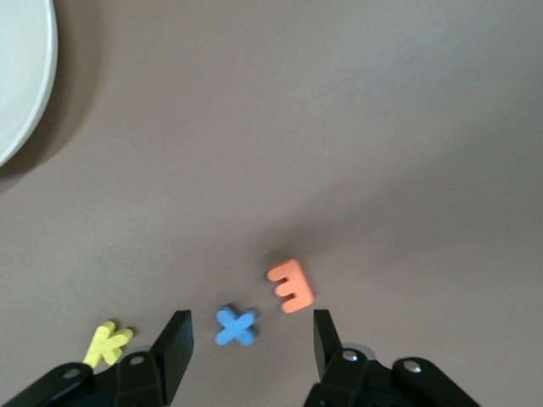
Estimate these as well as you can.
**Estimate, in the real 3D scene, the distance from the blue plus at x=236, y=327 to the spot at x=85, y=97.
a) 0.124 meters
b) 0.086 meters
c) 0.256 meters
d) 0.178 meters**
d)

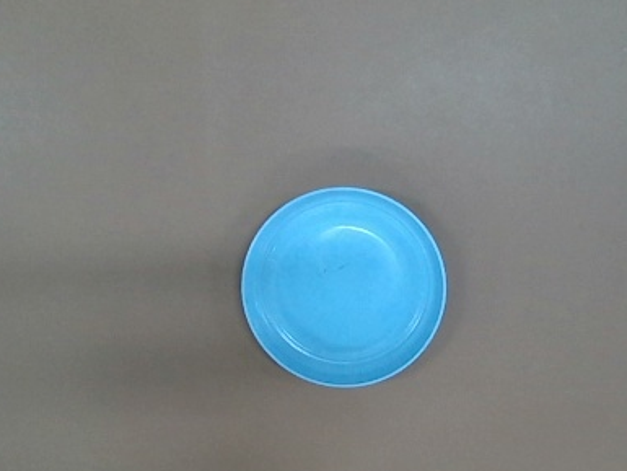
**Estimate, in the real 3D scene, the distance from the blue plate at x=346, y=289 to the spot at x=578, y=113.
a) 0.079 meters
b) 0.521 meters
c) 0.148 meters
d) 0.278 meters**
d)

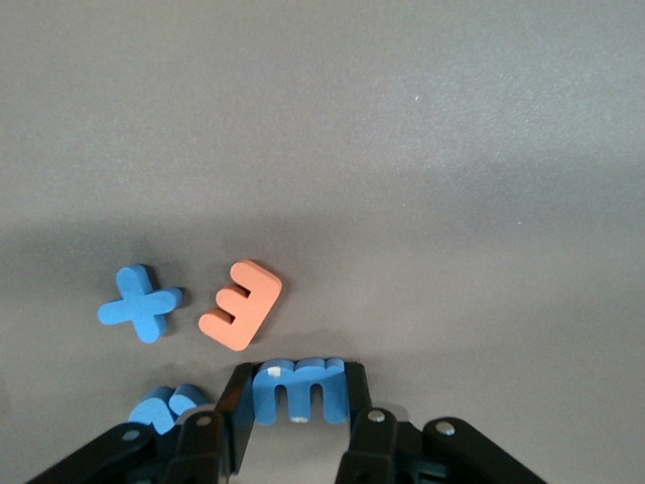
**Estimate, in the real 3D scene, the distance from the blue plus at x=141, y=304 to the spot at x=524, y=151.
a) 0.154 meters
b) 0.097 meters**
a)

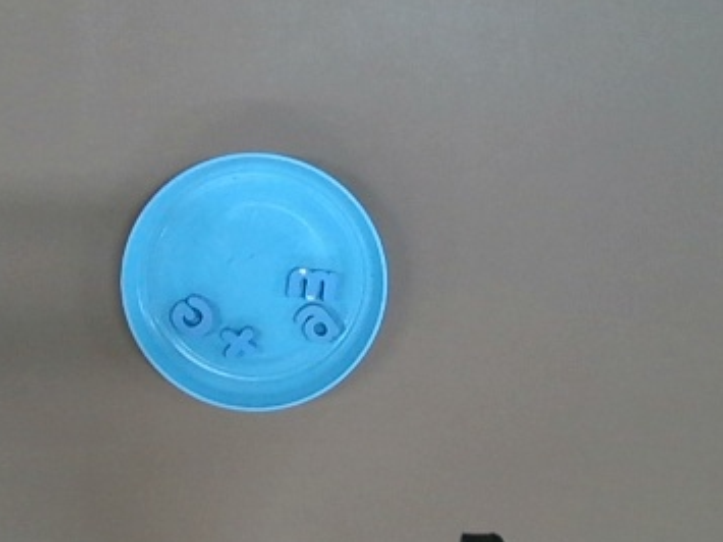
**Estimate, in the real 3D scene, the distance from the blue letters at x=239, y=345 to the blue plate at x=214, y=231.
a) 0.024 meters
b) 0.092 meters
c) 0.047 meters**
b)

